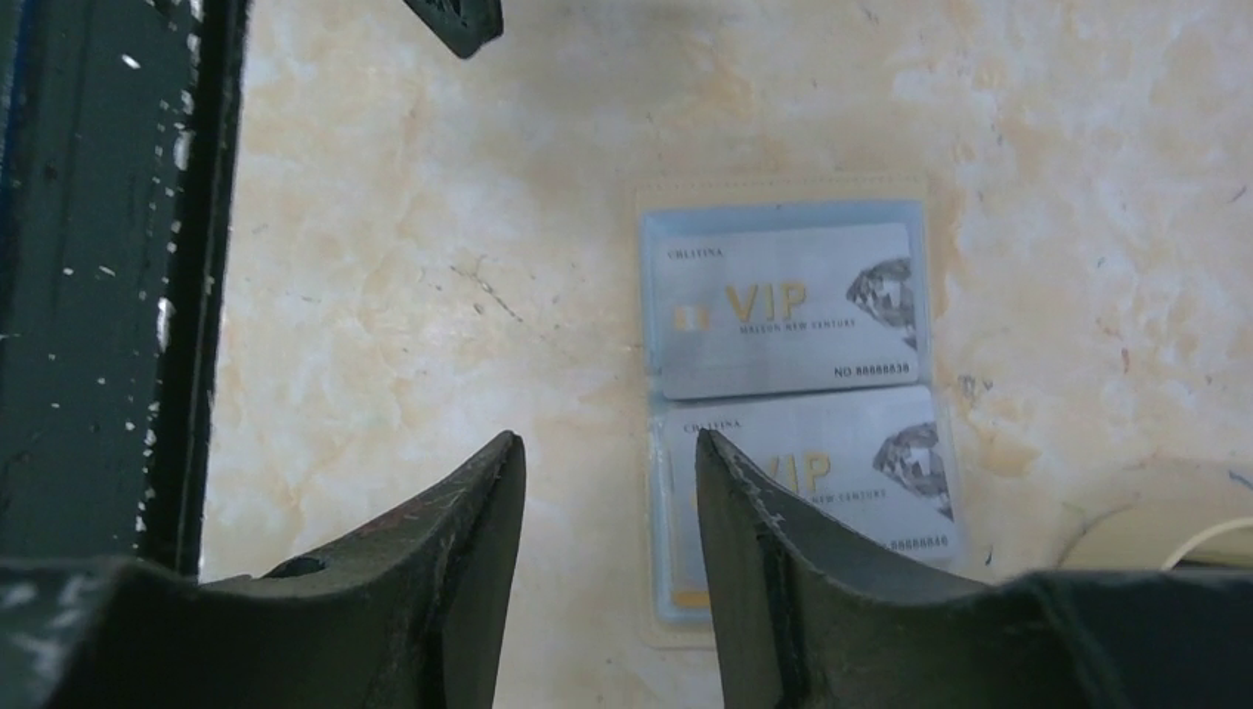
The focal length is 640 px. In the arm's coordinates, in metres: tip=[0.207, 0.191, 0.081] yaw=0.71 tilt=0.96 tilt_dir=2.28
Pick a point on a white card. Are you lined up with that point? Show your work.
White card: pixel (785, 306)
Going straight down, the gripper lands at: (612, 438)
Error right in the picture ≈ 0.057 m
Error up in the picture ≈ 0.043 m
Picture right, in the arm's axes = (cos(yaw), sin(yaw)) = (cos(0.71), sin(0.71)) = (0.758, 0.652)
Picture up, in the arm's axes = (-sin(yaw), cos(yaw)) = (-0.652, 0.758)
Move = error right × picture right + error up × picture up = 0.057 × (0.758, 0.652) + 0.043 × (-0.652, 0.758) = (0.015, 0.070) m
Target = tip + move = (0.207, 0.191) + (0.015, 0.070) = (0.222, 0.261) m
Distance to move = √(0.015² + 0.070²) = 0.072 m
Lined up (within 0.02 m)? 0.072 ≥ 0.02, so no
